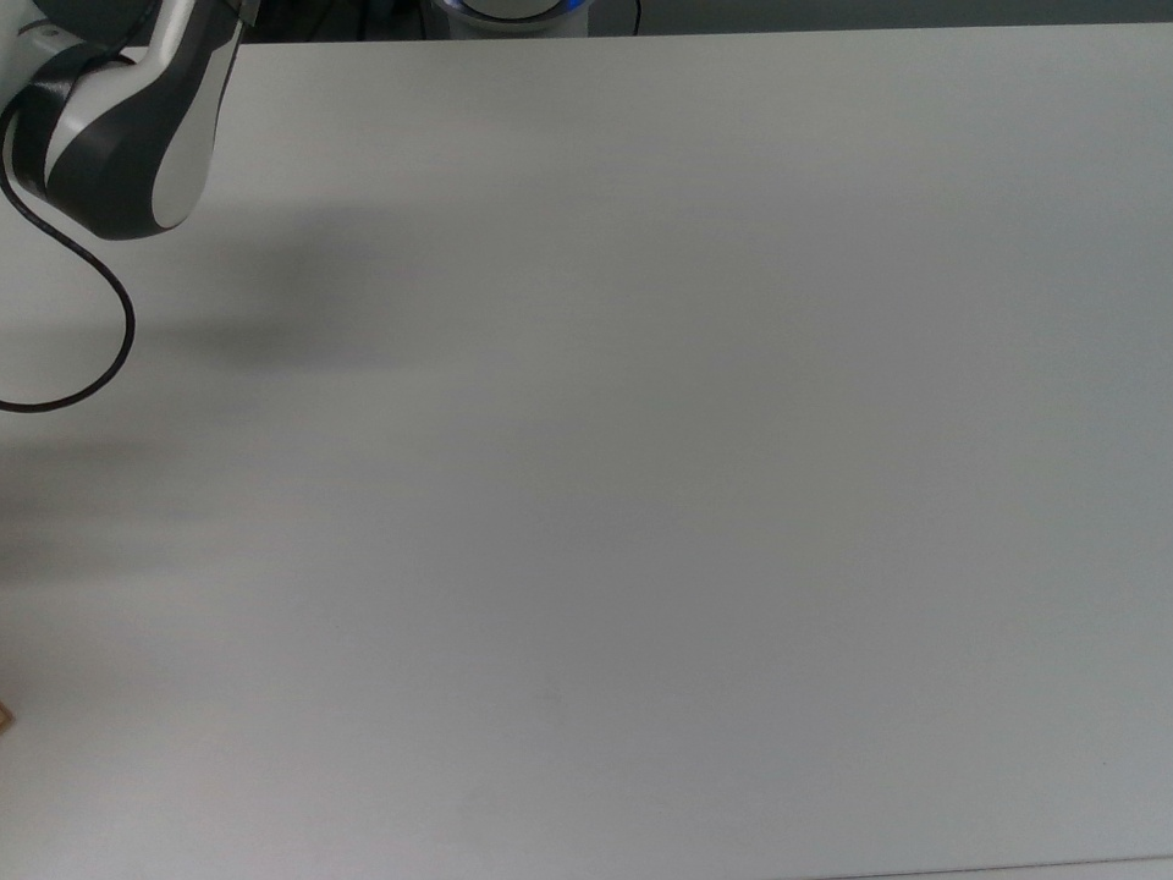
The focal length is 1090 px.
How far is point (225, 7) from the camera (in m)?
0.642
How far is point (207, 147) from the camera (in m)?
0.664
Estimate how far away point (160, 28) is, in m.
0.630
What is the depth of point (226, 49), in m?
0.660
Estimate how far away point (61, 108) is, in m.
0.614
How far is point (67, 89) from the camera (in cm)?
61.5
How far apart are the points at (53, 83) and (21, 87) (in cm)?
1.7
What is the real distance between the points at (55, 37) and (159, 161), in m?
0.094
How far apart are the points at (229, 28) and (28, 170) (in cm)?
14.3
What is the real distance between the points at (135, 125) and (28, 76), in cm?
6.5
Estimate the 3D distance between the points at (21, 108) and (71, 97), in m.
0.029
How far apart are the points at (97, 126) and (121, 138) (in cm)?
1.5
